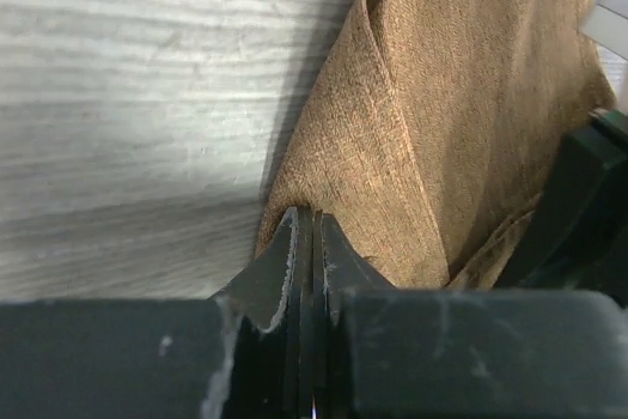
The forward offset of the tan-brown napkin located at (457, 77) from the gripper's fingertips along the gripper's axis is 7.2 centimetres.
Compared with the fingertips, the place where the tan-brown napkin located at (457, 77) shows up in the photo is higher.
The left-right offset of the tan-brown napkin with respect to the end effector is 6.1 centimetres right.
